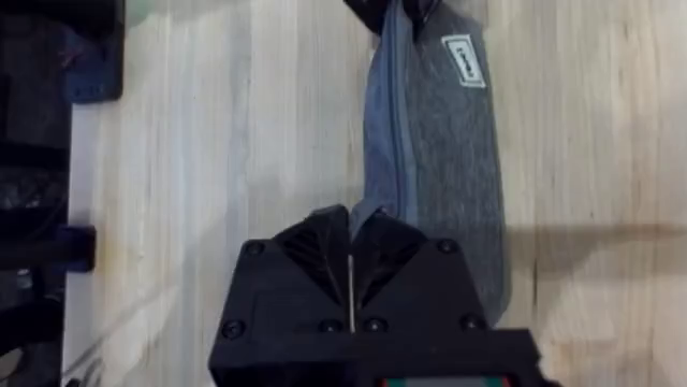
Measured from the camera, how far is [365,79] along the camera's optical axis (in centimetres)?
31.1

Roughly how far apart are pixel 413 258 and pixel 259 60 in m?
0.259

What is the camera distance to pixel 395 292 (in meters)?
0.133

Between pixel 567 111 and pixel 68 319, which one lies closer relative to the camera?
pixel 567 111

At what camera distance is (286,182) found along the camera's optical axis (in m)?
0.330

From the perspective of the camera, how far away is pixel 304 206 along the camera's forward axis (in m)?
0.323

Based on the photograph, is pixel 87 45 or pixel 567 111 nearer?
pixel 567 111

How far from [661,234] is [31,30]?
2337 millimetres

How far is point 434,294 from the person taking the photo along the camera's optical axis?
132 millimetres

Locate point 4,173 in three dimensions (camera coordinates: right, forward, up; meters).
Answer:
(-1.501, 1.713, 0.062)

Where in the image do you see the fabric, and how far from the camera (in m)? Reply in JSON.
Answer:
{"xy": [435, 141], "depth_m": 0.214}

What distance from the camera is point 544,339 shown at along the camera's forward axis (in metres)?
0.261

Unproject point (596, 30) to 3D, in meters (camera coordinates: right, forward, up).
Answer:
(0.164, 0.259, 0.104)

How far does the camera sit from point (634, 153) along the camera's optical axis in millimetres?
249

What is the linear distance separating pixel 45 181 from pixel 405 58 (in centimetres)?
190.1

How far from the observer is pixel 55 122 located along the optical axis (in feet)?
5.519

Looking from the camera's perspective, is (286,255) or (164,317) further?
(164,317)

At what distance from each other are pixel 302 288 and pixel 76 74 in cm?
40.3
